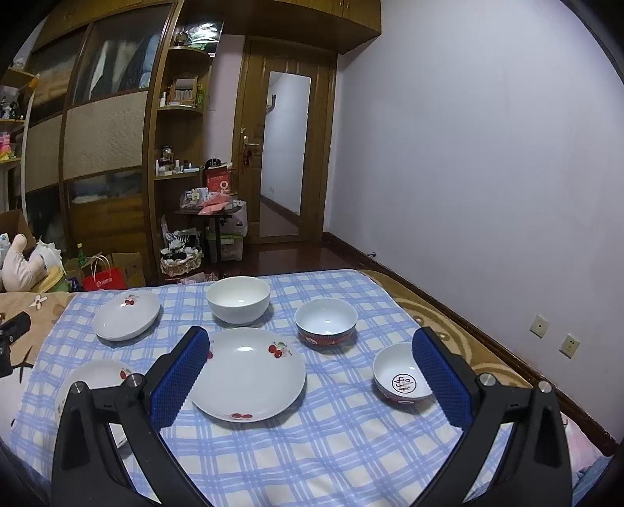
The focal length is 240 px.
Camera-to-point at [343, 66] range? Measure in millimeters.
1811 mm
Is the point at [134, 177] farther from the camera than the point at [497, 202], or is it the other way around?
The point at [134, 177]
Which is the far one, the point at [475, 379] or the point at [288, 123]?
The point at [288, 123]
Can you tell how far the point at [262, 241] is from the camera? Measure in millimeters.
2248 mm
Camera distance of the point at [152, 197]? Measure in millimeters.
1181 mm
